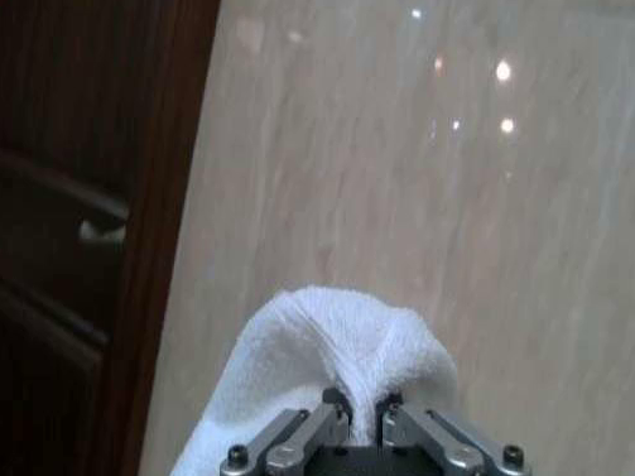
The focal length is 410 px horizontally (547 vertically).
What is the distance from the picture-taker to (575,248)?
24.9 centimetres

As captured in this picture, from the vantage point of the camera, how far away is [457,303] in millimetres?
276

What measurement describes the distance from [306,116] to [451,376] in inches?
7.56

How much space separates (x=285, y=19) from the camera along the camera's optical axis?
0.345 metres

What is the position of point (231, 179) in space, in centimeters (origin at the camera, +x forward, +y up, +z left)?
(36.1, 3.8, 7.3)

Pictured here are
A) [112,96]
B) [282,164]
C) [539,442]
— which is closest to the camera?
[539,442]

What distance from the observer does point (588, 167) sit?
9.77 inches

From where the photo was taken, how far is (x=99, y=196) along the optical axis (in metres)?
0.601

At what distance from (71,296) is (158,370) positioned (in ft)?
1.066

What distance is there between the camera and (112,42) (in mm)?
608

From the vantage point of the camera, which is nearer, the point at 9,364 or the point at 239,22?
the point at 239,22

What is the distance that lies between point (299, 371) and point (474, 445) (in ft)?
0.354

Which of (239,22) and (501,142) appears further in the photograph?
(239,22)

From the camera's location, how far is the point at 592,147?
24.8 centimetres

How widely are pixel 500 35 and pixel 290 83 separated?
0.159m

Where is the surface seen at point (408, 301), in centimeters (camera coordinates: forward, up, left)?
(29.1, -3.4, -6.6)

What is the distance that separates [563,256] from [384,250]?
11.8 centimetres

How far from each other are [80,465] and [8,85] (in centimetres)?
48.2

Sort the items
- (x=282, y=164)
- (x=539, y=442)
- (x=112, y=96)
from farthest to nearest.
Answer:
(x=112, y=96)
(x=282, y=164)
(x=539, y=442)

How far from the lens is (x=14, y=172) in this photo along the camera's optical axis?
697mm

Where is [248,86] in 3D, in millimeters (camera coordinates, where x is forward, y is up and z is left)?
(358, 97, 58)

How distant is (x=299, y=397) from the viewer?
8.78 inches

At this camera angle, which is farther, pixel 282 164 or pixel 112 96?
pixel 112 96
